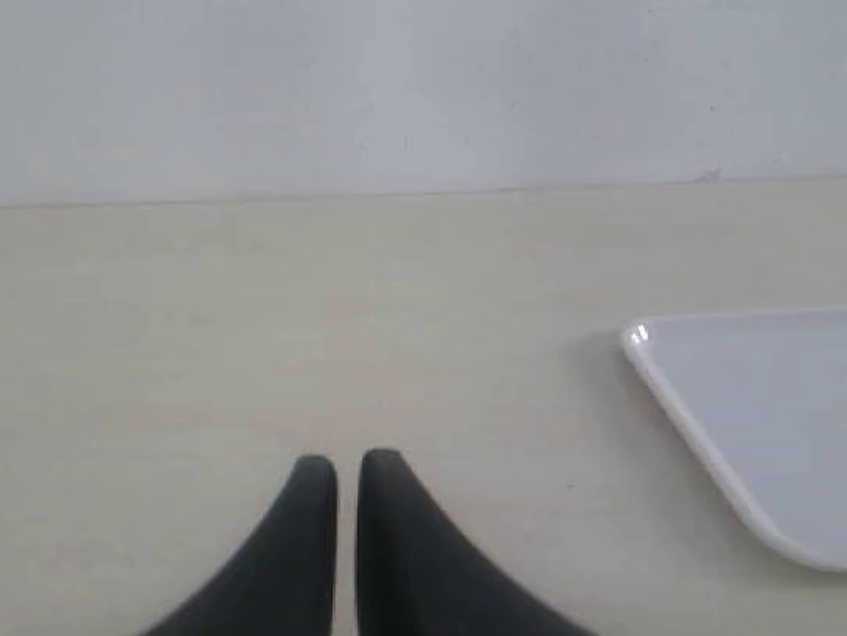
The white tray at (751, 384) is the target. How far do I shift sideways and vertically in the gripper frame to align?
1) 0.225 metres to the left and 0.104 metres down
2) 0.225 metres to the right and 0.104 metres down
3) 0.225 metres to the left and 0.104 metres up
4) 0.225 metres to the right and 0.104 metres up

2

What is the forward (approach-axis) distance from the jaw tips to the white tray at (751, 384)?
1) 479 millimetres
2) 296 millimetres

2

